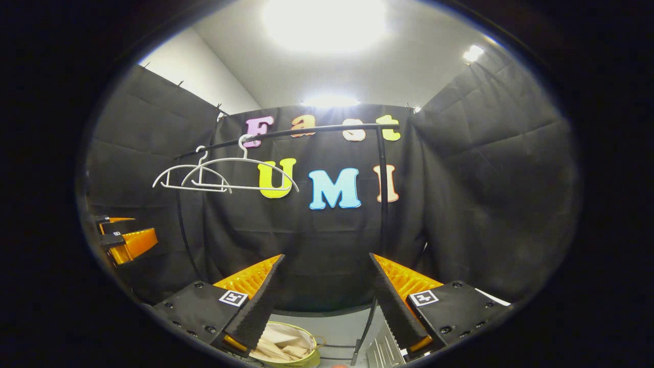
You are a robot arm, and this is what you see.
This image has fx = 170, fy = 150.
Could you work out the distance between the spot at pixel (218, 165) and the spot at pixel (363, 307), in inches? Tell me briefly. Answer: Looks like 67.2 inches.
What distance is there between the spot at pixel (206, 231) and the spot at pixel (410, 243), in inches? Tell me briefly. Answer: Around 57.4 inches, point to point.
How far is the spot at pixel (363, 307) from where the picture was taken, in inches? Tell me briefly. Answer: The camera is 35.1 inches from the spot at pixel (363, 307).
Which is nearer to us in this shot, the spot at pixel (371, 99) or the spot at pixel (410, 243)? Tell me briefly. Answer: The nearer one is the spot at pixel (410, 243).
Depth of the spot at pixel (206, 231) from the viewer, in inches? Tell me briefly. Answer: It's roughly 37.2 inches from the lens.
From where this photo was taken, how far away is the spot at pixel (218, 165), in inches? Tell me briefly. Answer: The spot at pixel (218, 165) sits about 44.4 inches away.
